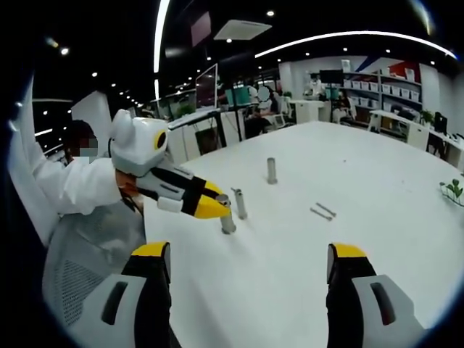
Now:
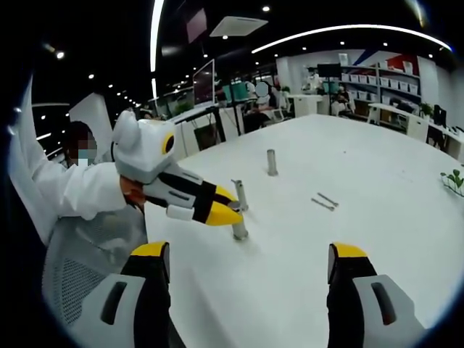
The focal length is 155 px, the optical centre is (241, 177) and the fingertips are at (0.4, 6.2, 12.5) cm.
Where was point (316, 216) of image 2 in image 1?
[314, 226]
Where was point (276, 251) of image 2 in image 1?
[274, 259]
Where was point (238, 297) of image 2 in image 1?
[235, 300]
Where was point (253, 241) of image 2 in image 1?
[251, 247]
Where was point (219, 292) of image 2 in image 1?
[217, 295]
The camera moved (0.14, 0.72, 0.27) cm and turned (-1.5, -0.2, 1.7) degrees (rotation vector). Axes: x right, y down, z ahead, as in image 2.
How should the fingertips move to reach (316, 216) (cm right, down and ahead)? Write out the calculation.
In image 1: (314, 226)
Lens distortion: too large to triangulate
Estimated depth ~ 24.4 cm
Right of the camera ~ 13.2 cm
Down from the camera ~ 6.8 cm
From the fingertips = (right, down, depth) - fingertips = (13.2, 6.8, 24.4) - (0.4, 6.2, 12.5) = (12.8, 0.6, 11.9) cm
Between the fingers? no
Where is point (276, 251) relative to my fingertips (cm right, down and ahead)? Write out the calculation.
In image 1: (274, 259)
Lens distortion: too large to triangulate
Estimated depth ~ 20.5 cm
Right of the camera ~ 5.1 cm
Down from the camera ~ 11.0 cm
From the fingertips = (right, down, depth) - fingertips = (5.1, 11.0, 20.5) - (0.4, 6.2, 12.5) = (4.7, 4.8, 8.0) cm
Between the fingers? no
